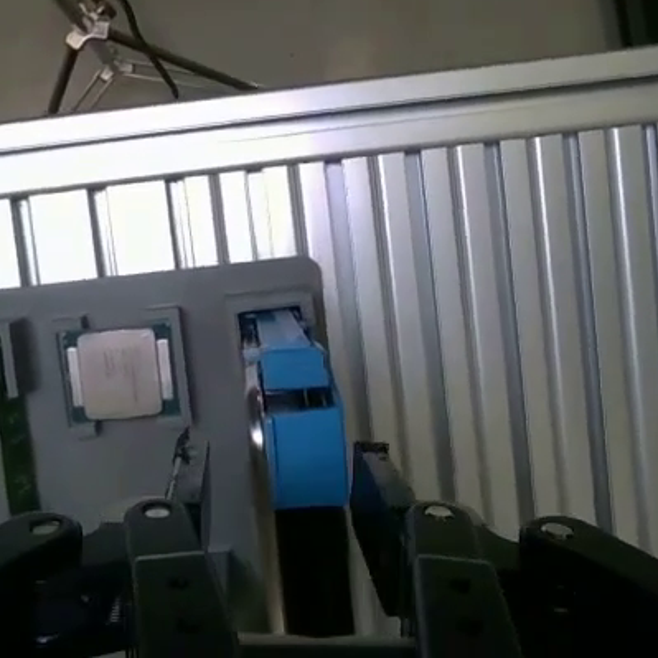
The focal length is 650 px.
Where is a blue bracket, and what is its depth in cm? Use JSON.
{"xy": [302, 401], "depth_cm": 17.7}
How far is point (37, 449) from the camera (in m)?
0.321
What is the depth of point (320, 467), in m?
0.166
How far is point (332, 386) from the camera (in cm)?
17.8
